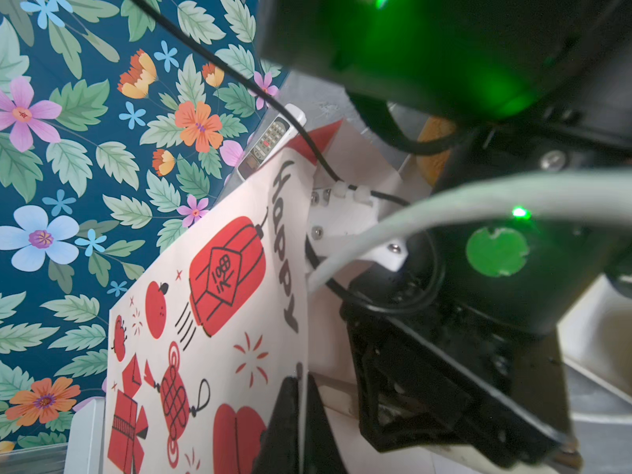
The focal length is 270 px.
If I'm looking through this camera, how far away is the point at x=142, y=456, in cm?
16.2 centimeters
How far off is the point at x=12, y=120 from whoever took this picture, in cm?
28.9 centimeters
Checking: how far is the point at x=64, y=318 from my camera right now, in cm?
38.2 centimeters
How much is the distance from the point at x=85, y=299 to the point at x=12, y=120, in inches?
9.6 inches
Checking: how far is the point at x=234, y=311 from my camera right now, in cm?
13.9 centimeters
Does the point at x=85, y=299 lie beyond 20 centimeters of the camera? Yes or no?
Yes
